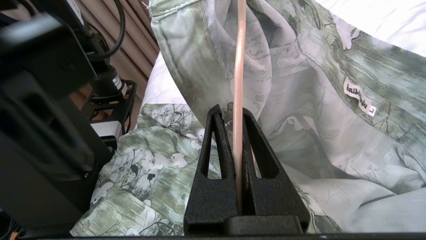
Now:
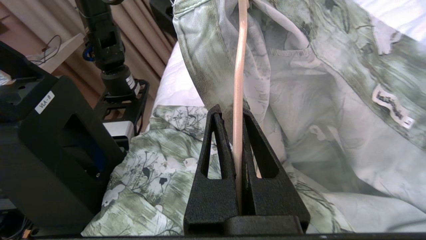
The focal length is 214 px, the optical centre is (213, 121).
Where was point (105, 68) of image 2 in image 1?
[90, 69]
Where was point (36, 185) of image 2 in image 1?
[22, 185]
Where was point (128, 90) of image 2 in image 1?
[115, 91]
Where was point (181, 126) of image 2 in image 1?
[167, 123]
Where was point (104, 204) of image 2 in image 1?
[93, 201]
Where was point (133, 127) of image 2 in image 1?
[121, 126]
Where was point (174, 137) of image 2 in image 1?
[161, 134]
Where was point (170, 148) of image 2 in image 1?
[158, 145]
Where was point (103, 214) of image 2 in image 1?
[91, 211]
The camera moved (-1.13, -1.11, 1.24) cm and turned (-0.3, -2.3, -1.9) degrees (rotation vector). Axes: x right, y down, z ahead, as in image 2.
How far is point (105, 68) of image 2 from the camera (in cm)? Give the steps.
Match in image 1: (90, 69)
Lens distortion: small
Without the rotation = (90, 69) rotated by (0.3, 2.3, 1.9) degrees = (103, 65)
Shift in y = 65 - 68 = -3 px, too small to triangulate
Depth by eye: about 60.7 cm
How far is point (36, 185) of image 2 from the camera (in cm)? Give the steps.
Match in image 1: (22, 185)
Lens distortion: small
Without the rotation = (22, 185) rotated by (0.3, 2.3, 1.9) degrees = (35, 176)
Shift in y = 176 - 185 = -9 px, too small to triangulate
Depth by eye: about 30.9 cm
